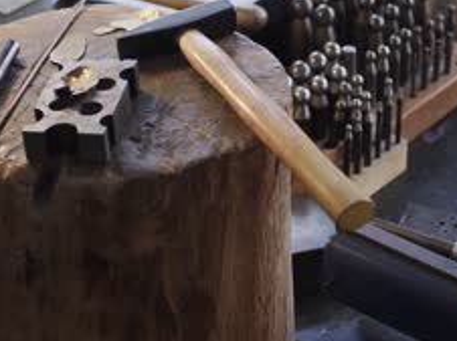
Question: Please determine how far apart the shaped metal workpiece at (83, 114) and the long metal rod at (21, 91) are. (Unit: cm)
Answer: Around 9.1 centimetres

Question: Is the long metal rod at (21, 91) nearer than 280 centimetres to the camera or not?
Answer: Yes

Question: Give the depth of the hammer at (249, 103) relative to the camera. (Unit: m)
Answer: Around 1.691 metres

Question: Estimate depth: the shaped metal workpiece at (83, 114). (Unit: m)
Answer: Around 1.679 metres

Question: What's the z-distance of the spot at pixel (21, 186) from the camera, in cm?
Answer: Around 164.7 centimetres

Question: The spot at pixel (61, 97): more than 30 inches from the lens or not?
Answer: Yes

